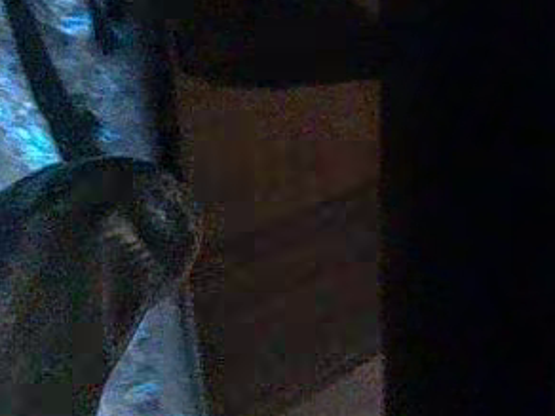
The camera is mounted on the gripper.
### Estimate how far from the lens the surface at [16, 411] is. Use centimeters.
~7.0 cm

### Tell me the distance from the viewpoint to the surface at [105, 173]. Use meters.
~0.089 m

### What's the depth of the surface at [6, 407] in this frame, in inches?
~2.7 in

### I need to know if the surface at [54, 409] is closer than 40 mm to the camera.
no

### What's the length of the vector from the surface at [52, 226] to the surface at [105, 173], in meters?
~0.012 m

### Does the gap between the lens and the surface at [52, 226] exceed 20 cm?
no

